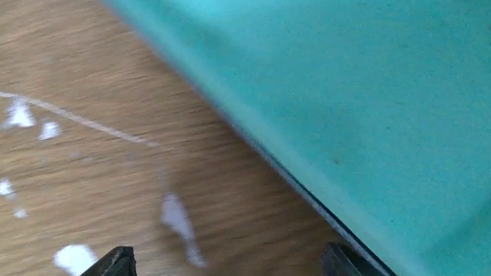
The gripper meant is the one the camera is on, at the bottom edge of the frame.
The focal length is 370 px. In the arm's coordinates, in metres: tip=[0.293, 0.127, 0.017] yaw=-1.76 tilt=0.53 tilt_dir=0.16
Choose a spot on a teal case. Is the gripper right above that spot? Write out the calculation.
Teal case: pixel (358, 38)
Spot straight below the gripper: (236, 257)
Error right in the picture ≈ 0.034 m
Error up in the picture ≈ 0.058 m
Picture right, in the arm's axes = (cos(yaw), sin(yaw)) = (cos(-1.76), sin(-1.76)) = (-0.188, -0.982)
Picture up, in the arm's axes = (-sin(yaw), cos(yaw)) = (0.982, -0.188)
Move = error right × picture right + error up × picture up = 0.034 × (-0.188, -0.982) + 0.058 × (0.982, -0.188) = (0.051, -0.044) m
New position = tip + move = (0.293, 0.127) + (0.051, -0.044) = (0.344, 0.083) m
Length of the move = √(0.051² + (-0.044)²) = 0.067 m
Lined up (within 0.02 m)? 0.067 ≥ 0.02, so no
